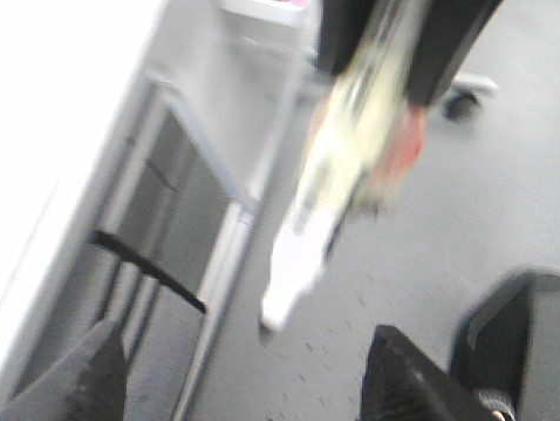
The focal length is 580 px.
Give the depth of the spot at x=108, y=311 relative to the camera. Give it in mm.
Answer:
approx. 452 mm
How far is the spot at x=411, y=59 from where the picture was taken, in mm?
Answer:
approx. 126 mm
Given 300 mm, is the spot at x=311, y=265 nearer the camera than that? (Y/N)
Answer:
Y
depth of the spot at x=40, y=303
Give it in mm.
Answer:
approx. 320 mm
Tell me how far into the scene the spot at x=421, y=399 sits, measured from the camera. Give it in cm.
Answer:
approx. 8.8 cm
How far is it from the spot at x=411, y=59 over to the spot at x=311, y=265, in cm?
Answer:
approx. 6.0 cm
